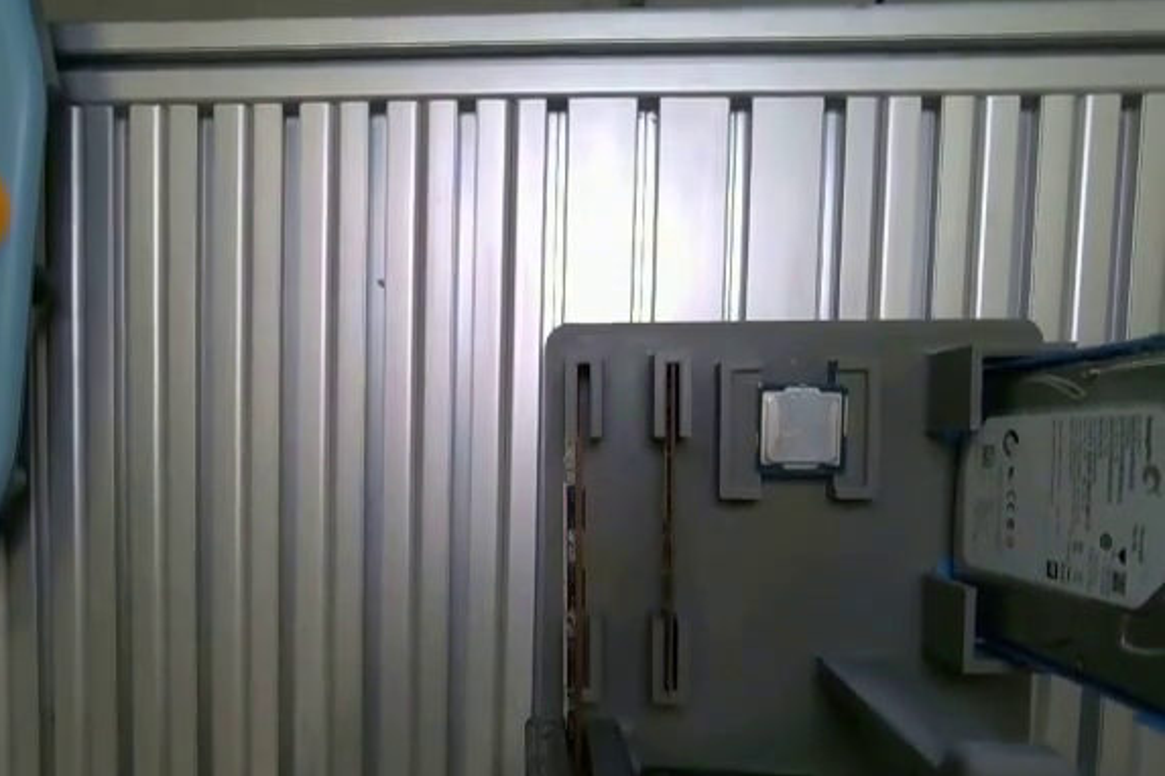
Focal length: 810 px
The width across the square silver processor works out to 35 mm.
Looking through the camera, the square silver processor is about 326 mm away.
